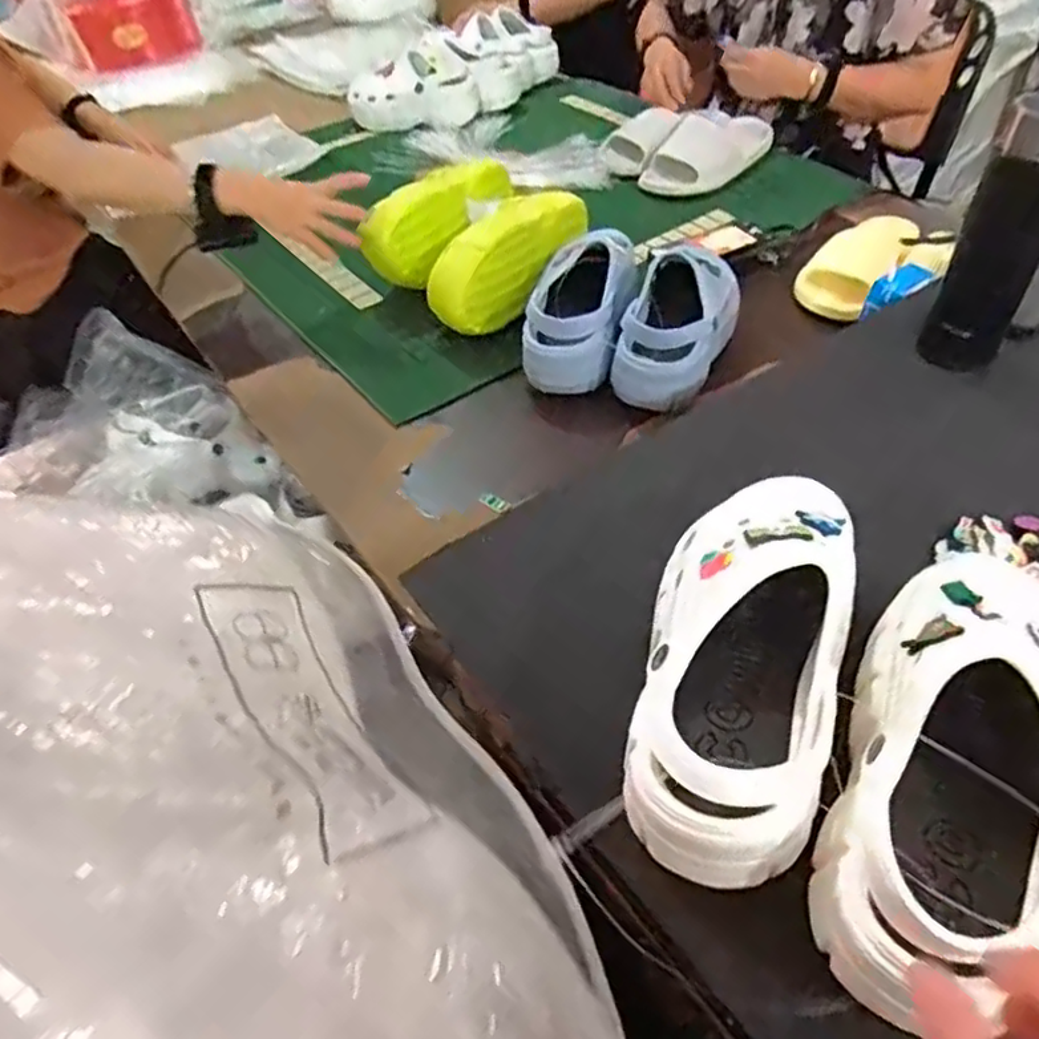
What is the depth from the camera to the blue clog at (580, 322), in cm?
86.2
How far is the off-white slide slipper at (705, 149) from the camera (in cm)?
120.1
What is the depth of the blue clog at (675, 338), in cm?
82.9
